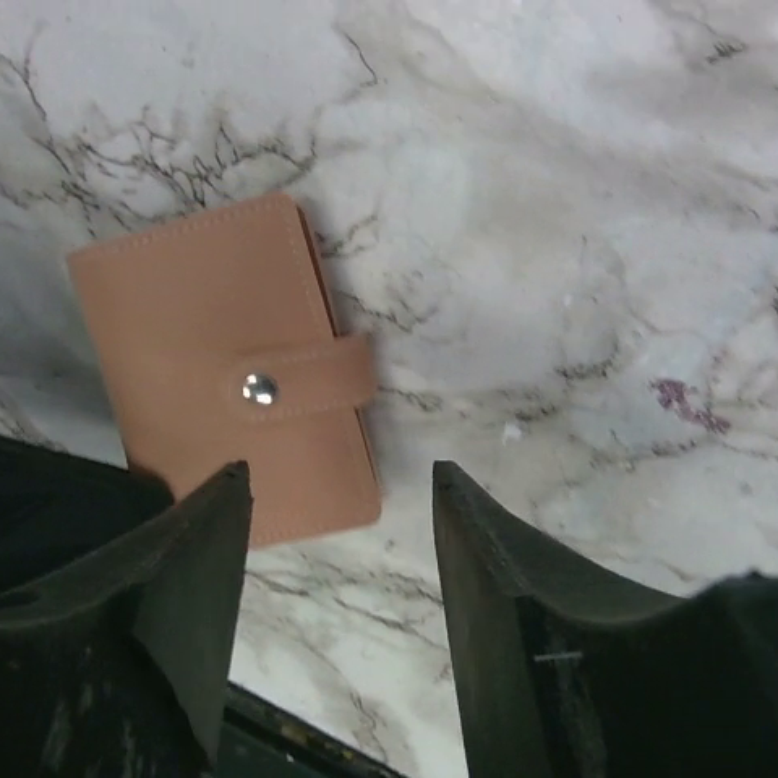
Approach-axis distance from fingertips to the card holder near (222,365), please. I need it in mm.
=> 48 millimetres
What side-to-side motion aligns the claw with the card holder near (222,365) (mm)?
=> Left 36 millimetres
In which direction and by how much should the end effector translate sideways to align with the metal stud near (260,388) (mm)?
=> Left 25 millimetres
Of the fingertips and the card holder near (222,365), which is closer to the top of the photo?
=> The card holder near (222,365)
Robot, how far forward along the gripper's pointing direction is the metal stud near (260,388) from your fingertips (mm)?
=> 41 millimetres
